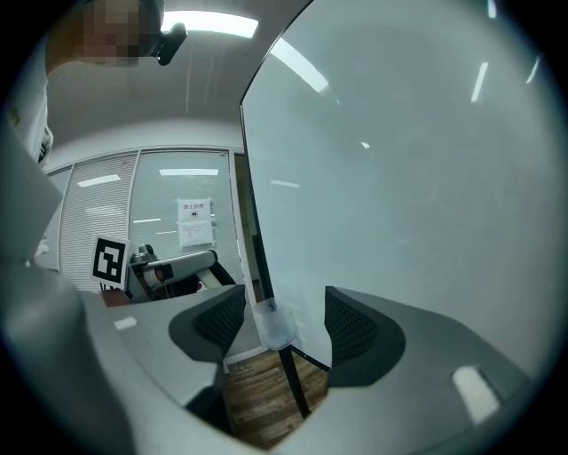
The image puts the spot at (361, 110) at a depth of 0.117 m.
Checking the spot at (295, 228) against the spot at (229, 140), the one with less depth is the spot at (295, 228).
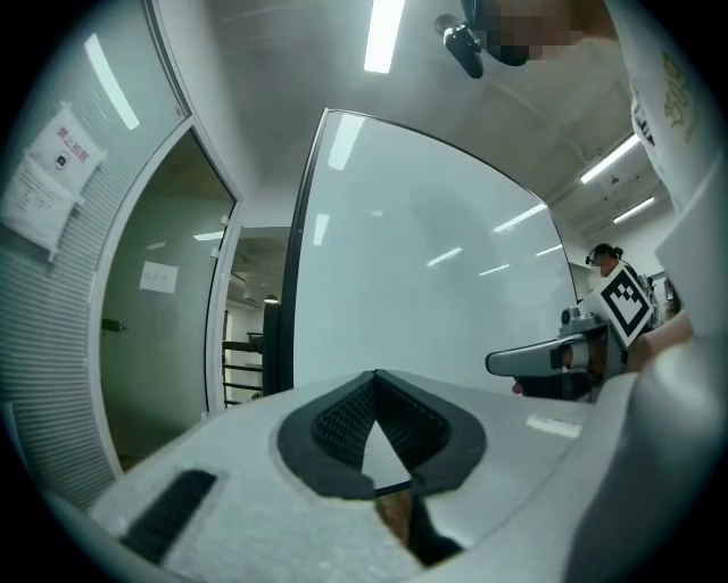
The image puts the spot at (461, 337) at a depth of 0.286 m.
Checking the whiteboard @ (431, 262) against the spot at (336, 375), the one with less depth is the spot at (336, 375).
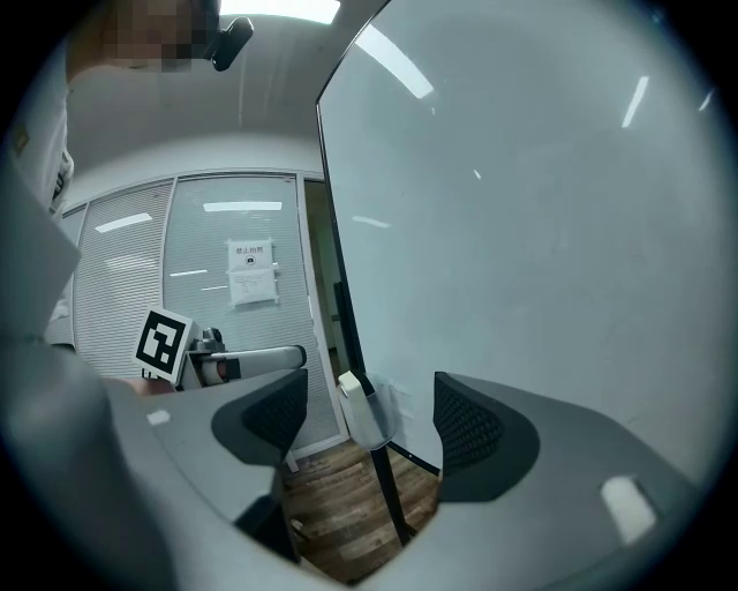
The image puts the spot at (240, 275) at a depth of 1.046 m.
Checking the spot at (366, 434) against the spot at (251, 232), the one with less depth is the spot at (366, 434).
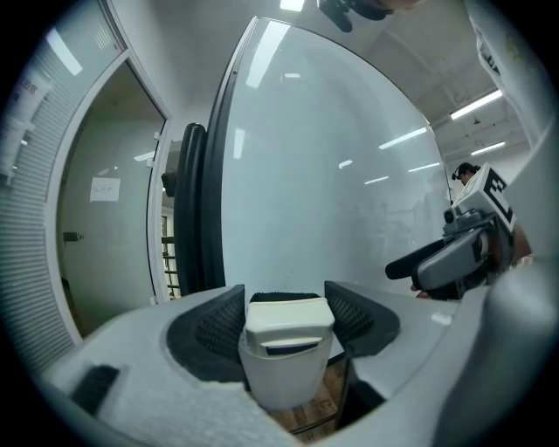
The image puts the spot at (201, 216) at a depth of 0.101 m.
Checking the spot at (365, 237) against the spot at (194, 217), the one with less depth is the spot at (194, 217).
